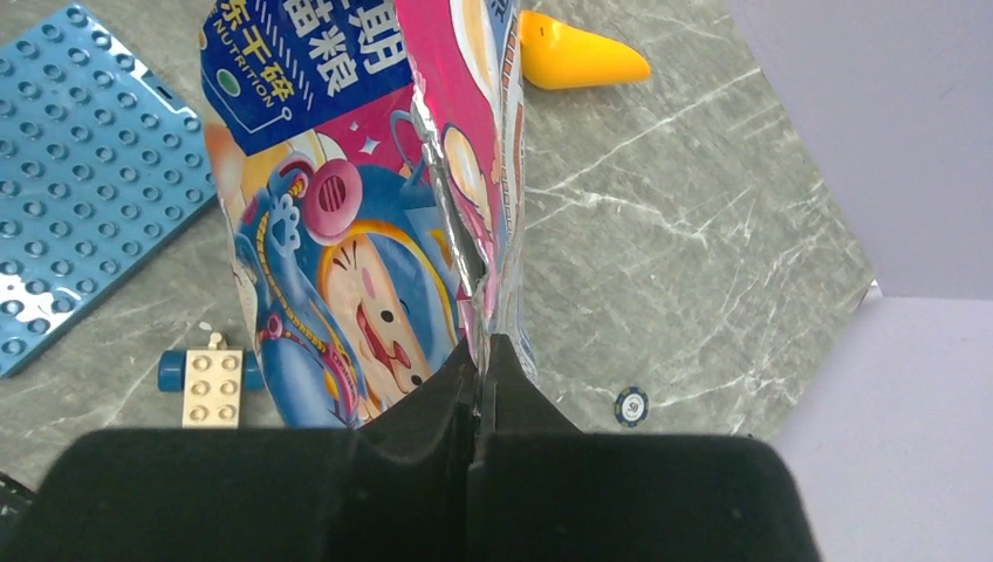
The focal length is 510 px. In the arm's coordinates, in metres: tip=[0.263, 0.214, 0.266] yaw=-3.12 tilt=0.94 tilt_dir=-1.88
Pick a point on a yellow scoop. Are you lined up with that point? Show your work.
Yellow scoop: pixel (574, 59)
Where the gripper would land if lowered vertically: (362, 301)
Error right in the image ≈ 0.157 m
Error up in the image ≈ 0.192 m
Image right, in the arm's axes = (cos(yaw), sin(yaw)) = (cos(-3.12), sin(-3.12)) = (-1.000, -0.022)
Image up, in the arm's axes = (-sin(yaw), cos(yaw)) = (0.022, -1.000)
Move = error right × image right + error up × image up = 0.157 × (-1.000, -0.022) + 0.192 × (0.022, -1.000) = (-0.153, -0.195) m
Goal = tip + move = (0.263, 0.214) + (-0.153, -0.195) = (0.110, 0.019) m
Distance to move = √((-0.153)² + (-0.195)²) = 0.248 m
Lined up (within 0.02 m)? 0.248 ≥ 0.02, so no
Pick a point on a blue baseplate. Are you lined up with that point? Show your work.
Blue baseplate: pixel (104, 166)
Where the gripper would land if lowered vertically: (362, 301)
Error right in the image ≈ -0.156 m
Error up in the image ≈ 0.086 m
Image right, in the arm's axes = (cos(yaw), sin(yaw)) = (cos(-3.12), sin(-3.12)) = (-1.000, -0.022)
Image up, in the arm's axes = (-sin(yaw), cos(yaw)) = (0.022, -1.000)
Move = error right × image right + error up × image up = -0.156 × (-1.000, -0.022) + 0.086 × (0.022, -1.000) = (0.158, -0.083) m
Goal = tip + move = (0.263, 0.214) + (0.158, -0.083) = (0.421, 0.131) m
Distance to move = √(0.158² + (-0.083)²) = 0.178 m
Lined up (within 0.02 m)? 0.178 ≥ 0.02, so no
